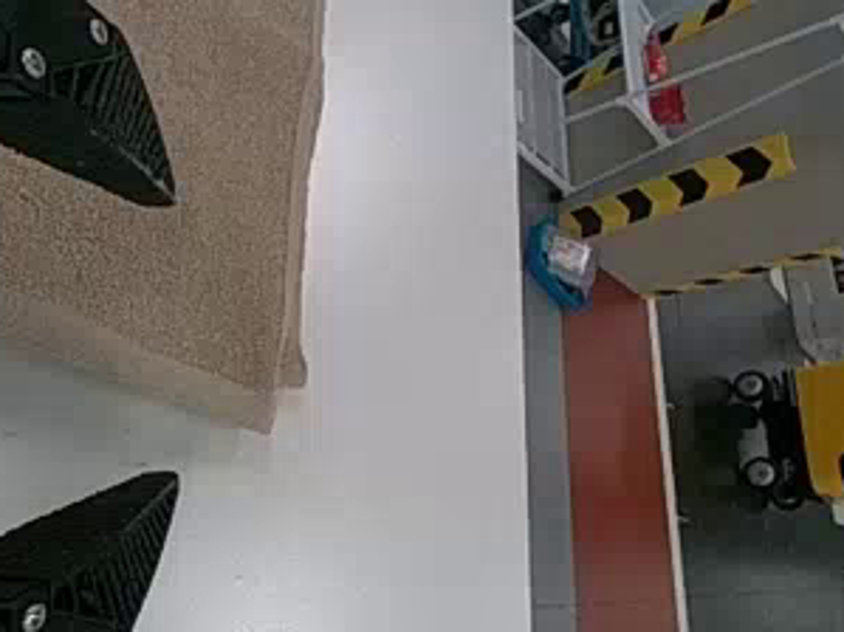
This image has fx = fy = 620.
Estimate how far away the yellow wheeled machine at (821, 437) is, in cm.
342.6
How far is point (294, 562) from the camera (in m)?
0.28
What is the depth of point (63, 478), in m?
0.21
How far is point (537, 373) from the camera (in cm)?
208.7
